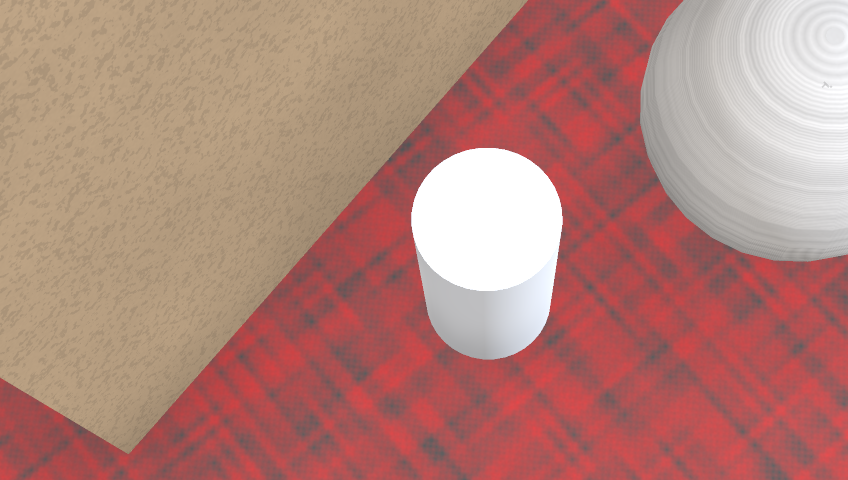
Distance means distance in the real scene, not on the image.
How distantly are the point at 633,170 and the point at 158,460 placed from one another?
14.0 cm

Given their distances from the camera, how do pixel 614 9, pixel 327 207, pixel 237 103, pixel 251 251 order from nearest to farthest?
1. pixel 237 103
2. pixel 251 251
3. pixel 327 207
4. pixel 614 9

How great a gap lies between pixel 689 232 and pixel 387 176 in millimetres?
78

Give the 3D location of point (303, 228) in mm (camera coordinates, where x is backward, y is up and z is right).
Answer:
(-337, 3, -29)

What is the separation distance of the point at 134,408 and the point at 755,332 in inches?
5.94

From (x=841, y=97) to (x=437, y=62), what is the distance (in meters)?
0.102

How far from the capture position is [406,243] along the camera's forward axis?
35.1 cm

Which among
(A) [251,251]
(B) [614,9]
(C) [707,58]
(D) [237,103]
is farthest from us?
(B) [614,9]

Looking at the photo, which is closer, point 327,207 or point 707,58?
point 707,58

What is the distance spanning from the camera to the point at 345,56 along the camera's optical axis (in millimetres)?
288

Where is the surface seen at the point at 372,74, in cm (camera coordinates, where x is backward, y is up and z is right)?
(-30.8, 3.7, -1.2)

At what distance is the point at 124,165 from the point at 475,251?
0.257 feet

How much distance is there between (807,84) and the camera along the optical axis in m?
0.283

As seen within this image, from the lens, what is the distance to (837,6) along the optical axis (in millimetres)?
286

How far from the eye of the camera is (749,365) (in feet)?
1.105

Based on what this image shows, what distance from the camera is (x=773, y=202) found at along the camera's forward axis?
0.962ft

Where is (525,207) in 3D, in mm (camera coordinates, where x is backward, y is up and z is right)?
(-285, 7, 21)

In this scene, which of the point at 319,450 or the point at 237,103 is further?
the point at 319,450

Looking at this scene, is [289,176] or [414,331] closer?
[289,176]

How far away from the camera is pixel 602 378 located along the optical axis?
1.108 feet

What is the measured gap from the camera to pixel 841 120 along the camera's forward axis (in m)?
0.282

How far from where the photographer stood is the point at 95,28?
0.201 m

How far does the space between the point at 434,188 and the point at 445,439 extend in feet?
0.251
